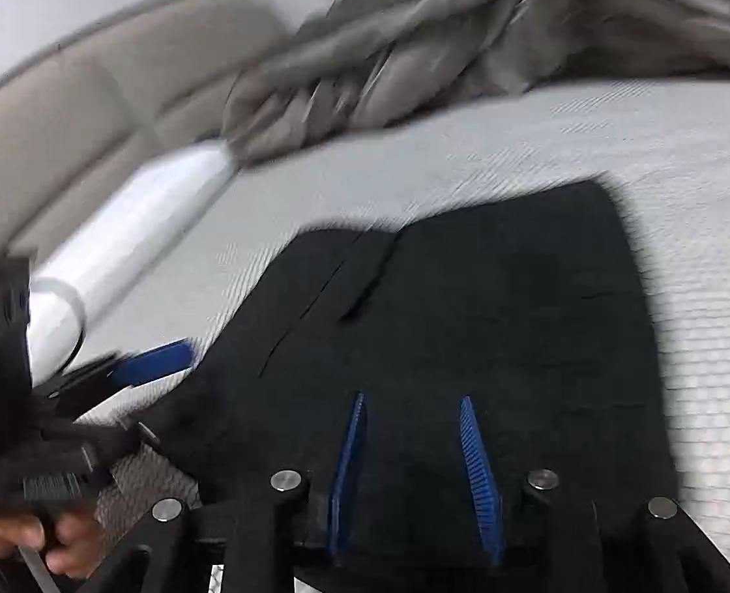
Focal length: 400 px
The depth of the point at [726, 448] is 11.4 cm.
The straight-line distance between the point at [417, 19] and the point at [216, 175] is 57.2 cm.
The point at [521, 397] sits 18.9 cm from the camera.
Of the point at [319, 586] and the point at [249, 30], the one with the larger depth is the point at [249, 30].
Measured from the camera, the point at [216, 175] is 85.9 cm away.
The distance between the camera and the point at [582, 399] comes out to 17.2 cm.
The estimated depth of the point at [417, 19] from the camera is 50.7 cm.
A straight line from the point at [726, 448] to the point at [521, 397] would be 11.2 cm long.
